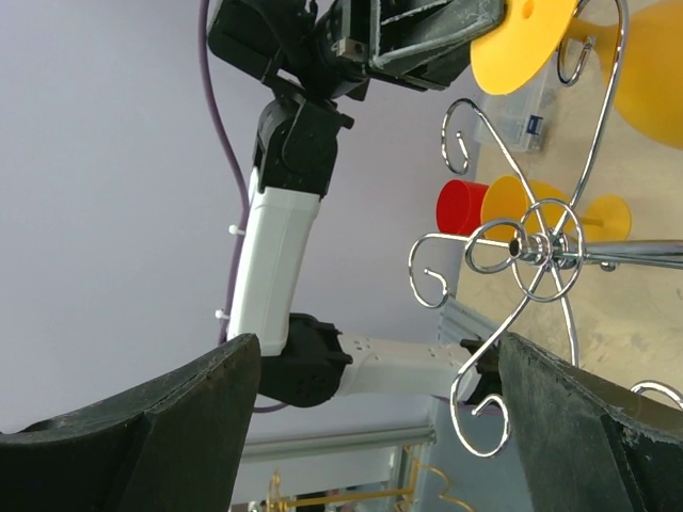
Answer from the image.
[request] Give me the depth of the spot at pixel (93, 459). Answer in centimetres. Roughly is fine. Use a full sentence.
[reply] The camera sees the spot at pixel (93, 459) at a depth of 6 cm.
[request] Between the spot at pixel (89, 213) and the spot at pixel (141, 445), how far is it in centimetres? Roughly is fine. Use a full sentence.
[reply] The distance of the spot at pixel (141, 445) from the spot at pixel (89, 213) is about 73 cm.
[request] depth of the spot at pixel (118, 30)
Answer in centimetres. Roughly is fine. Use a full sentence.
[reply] The z-distance from the camera to the spot at pixel (118, 30) is 68 cm.
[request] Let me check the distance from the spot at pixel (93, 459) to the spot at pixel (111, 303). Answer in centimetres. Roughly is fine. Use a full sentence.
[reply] In the real scene, the spot at pixel (93, 459) and the spot at pixel (111, 303) are separated by 77 cm, point to point.
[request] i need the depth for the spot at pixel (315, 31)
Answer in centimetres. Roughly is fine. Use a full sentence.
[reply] Seen from the camera, the spot at pixel (315, 31) lies at a depth of 35 cm.
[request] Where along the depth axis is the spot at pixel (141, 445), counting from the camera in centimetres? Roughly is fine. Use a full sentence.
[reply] The spot at pixel (141, 445) lies at roughly 8 cm from the camera.
